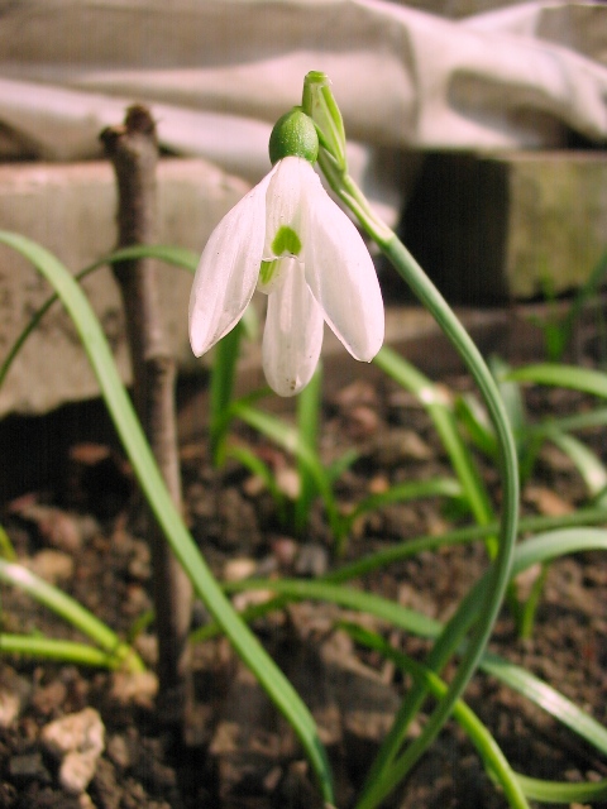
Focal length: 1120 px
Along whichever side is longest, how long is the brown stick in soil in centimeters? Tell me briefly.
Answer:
Roughly 11 centimeters at its longest.
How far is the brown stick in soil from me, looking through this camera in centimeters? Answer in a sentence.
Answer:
Its depth is about 20 centimeters.
